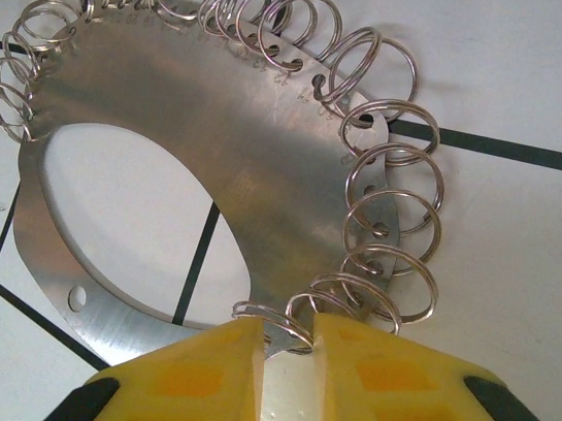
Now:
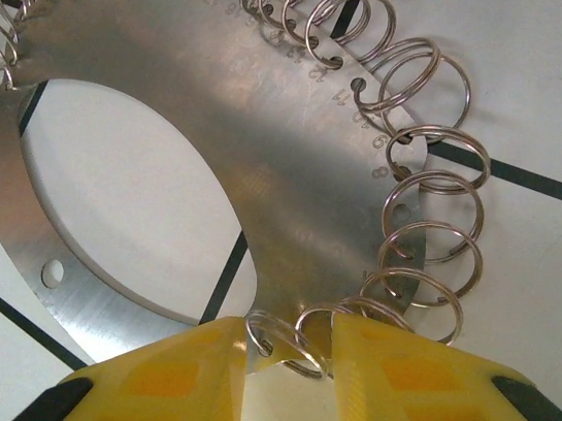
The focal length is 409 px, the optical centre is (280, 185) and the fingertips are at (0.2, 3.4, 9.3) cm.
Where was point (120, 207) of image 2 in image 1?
[127, 230]
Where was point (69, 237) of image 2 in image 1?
[89, 264]
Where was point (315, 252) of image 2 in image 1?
[298, 242]
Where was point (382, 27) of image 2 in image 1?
[330, 24]
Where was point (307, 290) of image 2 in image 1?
[295, 278]
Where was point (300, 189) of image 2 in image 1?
[279, 186]
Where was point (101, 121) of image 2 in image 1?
[104, 155]
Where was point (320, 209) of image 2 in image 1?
[298, 202]
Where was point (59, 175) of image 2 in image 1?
[74, 209]
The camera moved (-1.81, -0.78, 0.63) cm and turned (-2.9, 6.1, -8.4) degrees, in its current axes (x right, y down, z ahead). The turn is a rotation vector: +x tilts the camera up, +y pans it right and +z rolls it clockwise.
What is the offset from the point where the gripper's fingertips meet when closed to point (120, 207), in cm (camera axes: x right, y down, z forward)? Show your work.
In image 1: (127, 230)
Lens distortion: small
Corrected for the turn = (127, 230) rotated by (2.9, -6.1, 8.4) degrees = (72, 184)
Parallax in x = 72 - 120 = -48 px
Pixels from centre = 72 - 280 = -208 px
Depth = (focal length * move right - pixels from centre * move ahead) / parallax = (409 * (-1.81) - (-208) * 0.63) / (-48) = (-740.29 - (-131.04)) / (-48) = -609.25 / (-48) = 12.7 cm
Right of the camera = (x - centre x) * depth / focal length = (120 - 280) * 12.7 / 409 = -5.0 cm
Down from the camera = (y - centre y) * depth / focal length = (207 - 185) * 12.7 / 409 = 0.7 cm
Offset = (right, down, depth) - fingertips = (-5.0, 0.7, 12.7) - (0.2, 3.4, 9.3) = (-5.2, -2.7, 3.4) cm
Would closing now pinch that exact spot? no
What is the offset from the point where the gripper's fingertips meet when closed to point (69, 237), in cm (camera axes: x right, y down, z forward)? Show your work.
In image 1: (89, 264)
Lens distortion: small
Corrected for the turn = (89, 264) rotated by (2.9, -6.1, 8.4) degrees = (26, 213)
Parallax in x = 26 - 69 = -43 px
Pixels from centre = 26 - 280 = -254 px
Depth = (focal length * move right - pixels from centre * move ahead) / parallax = (409 * (-1.81) - (-254) * 0.63) / (-43) = (-740.29 - (-160.02)) / (-43) = -580.27 / (-43) = 13.5 cm
Right of the camera = (x - centre x) * depth / focal length = (69 - 280) * 13.5 / 409 = -7.0 cm
Down from the camera = (y - centre y) * depth / focal length = (237 - 185) * 13.5 / 409 = 1.7 cm
Offset = (right, down, depth) - fingertips = (-7.0, 1.7, 13.5) - (0.2, 3.4, 9.3) = (-7.2, -1.7, 4.2) cm
Would closing now pinch that exact spot? no
